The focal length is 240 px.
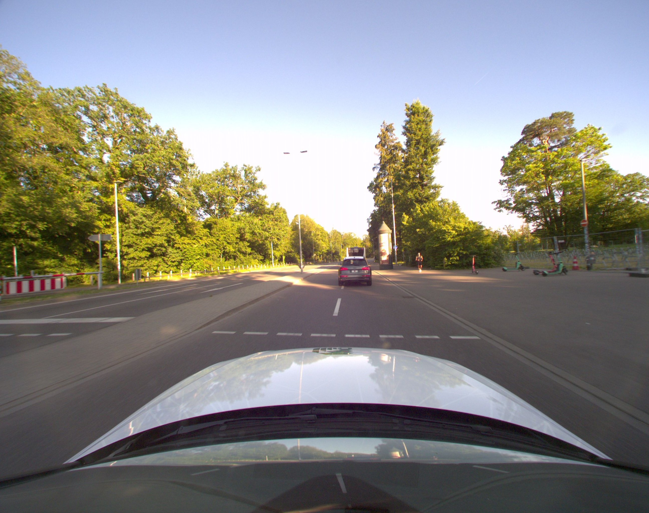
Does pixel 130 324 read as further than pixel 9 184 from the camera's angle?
No

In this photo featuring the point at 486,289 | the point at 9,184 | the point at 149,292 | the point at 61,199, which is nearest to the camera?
the point at 486,289

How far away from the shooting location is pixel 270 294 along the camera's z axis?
10.6 meters

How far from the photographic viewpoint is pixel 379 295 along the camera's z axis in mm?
10285

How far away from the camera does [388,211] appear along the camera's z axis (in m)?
51.9

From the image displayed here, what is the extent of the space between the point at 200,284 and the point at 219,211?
3849cm

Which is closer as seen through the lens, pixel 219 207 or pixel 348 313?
pixel 348 313

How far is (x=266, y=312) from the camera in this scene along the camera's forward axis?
7.16 meters

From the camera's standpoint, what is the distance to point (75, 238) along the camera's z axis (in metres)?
22.3

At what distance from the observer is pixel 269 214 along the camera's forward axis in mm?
57589

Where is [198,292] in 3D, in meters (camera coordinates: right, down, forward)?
(-7.02, 1.98, 13.06)

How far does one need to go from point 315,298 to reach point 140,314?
571cm

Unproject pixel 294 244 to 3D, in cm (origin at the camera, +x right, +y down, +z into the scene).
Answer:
(-983, -295, 6994)

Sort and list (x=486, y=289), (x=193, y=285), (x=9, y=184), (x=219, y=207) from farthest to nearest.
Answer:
(x=219, y=207) → (x=9, y=184) → (x=193, y=285) → (x=486, y=289)

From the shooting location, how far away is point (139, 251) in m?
28.1

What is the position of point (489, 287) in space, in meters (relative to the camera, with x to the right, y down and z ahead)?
(6.83, 1.38, 10.33)

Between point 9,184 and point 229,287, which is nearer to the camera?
point 229,287

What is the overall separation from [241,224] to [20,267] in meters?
28.4

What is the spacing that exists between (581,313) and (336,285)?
10392 millimetres

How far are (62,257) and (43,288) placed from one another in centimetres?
1444

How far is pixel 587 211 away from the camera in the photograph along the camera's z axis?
108 feet

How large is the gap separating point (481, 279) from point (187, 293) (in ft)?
51.3

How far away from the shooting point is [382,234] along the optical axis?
27.3 metres
